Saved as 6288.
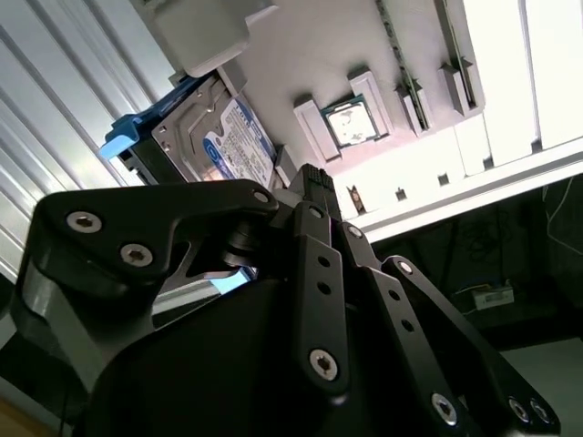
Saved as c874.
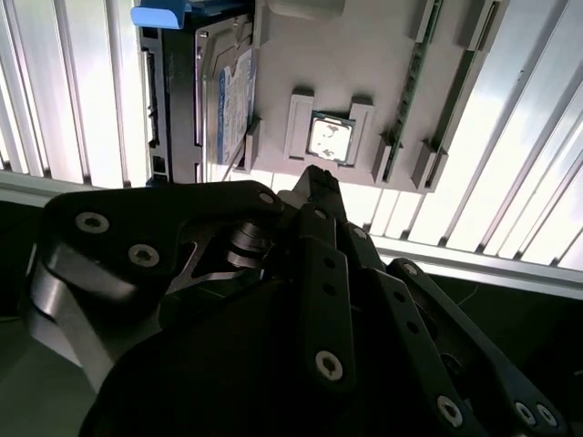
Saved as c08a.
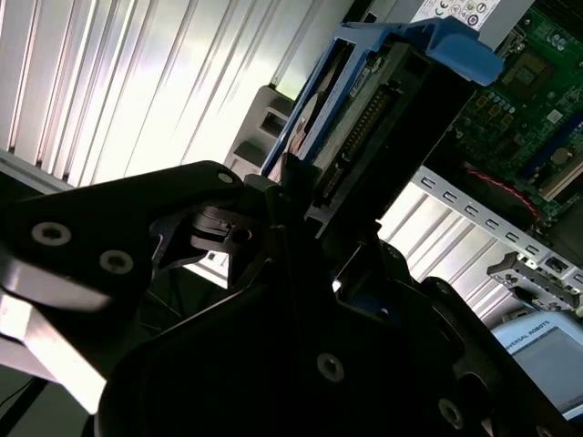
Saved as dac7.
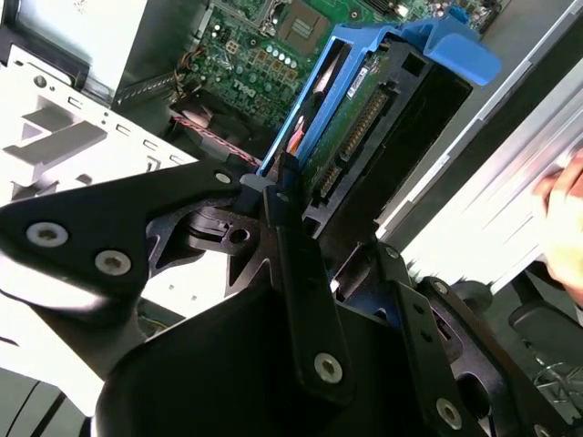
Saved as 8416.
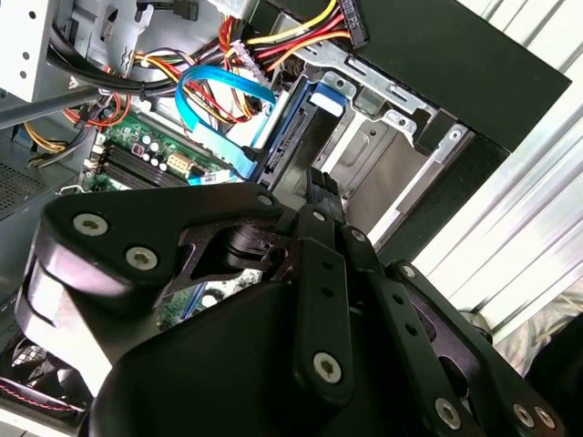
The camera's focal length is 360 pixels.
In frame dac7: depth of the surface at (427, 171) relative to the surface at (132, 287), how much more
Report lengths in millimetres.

Around 208 millimetres deeper.

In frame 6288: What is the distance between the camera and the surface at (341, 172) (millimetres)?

Looks like 326 millimetres.

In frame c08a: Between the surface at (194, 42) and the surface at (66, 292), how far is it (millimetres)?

roughly 418 millimetres

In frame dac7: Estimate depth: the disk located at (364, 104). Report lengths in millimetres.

Somewhere near 115 millimetres.

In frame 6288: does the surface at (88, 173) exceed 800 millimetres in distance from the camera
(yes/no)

no

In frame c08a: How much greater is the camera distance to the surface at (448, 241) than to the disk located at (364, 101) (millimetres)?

The surface at (448, 241) is 380 millimetres farther back.

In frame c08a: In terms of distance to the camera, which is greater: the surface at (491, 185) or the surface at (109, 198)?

My answer is the surface at (491, 185).

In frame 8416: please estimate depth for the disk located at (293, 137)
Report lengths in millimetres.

Approximately 191 millimetres.

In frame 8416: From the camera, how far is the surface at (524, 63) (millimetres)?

Maybe 145 millimetres.

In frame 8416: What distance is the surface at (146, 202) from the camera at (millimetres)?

The surface at (146, 202) sits about 86 millimetres away.

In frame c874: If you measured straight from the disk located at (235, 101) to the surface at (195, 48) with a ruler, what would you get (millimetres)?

approx 78 millimetres

